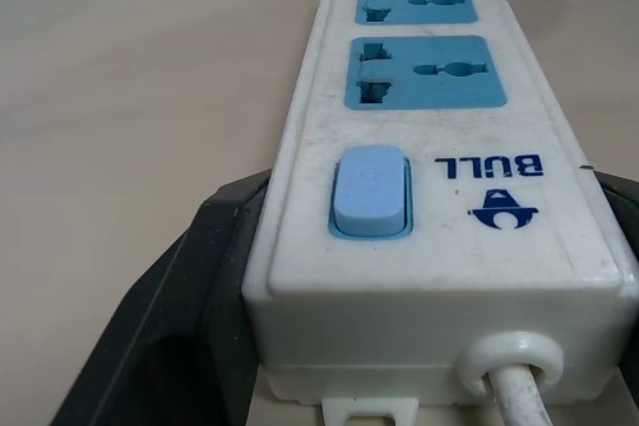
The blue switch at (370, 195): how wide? Best guess: 1.2 cm.
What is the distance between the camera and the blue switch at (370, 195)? It's roughly 7.5 cm from the lens.
